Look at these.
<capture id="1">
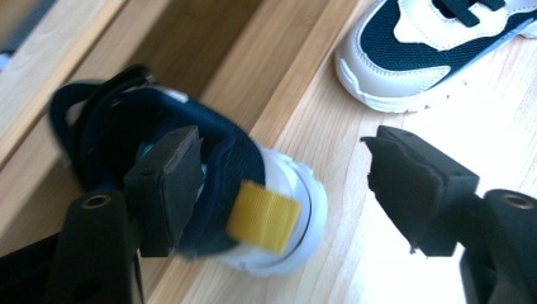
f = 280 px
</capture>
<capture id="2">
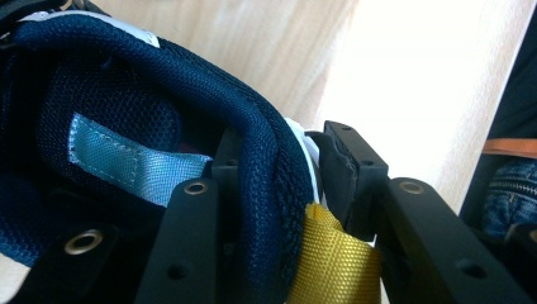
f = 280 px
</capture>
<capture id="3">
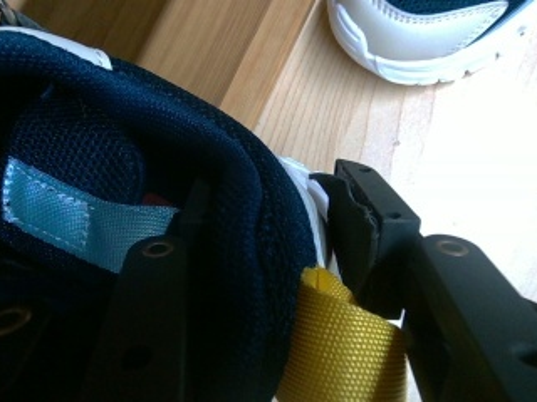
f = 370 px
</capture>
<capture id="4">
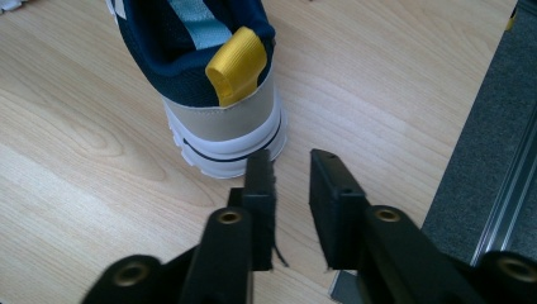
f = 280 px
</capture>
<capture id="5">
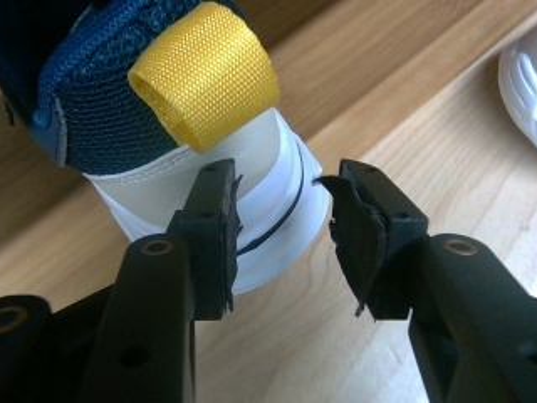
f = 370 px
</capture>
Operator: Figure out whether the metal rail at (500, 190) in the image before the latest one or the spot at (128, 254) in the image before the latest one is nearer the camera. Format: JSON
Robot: {"answer": "spot at (128, 254) in the image before the latest one"}
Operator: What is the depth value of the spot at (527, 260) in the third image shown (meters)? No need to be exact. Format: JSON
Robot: {"answer_m": 0.18}
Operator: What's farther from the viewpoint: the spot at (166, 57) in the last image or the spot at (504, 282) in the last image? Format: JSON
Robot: {"answer": "spot at (166, 57) in the last image"}
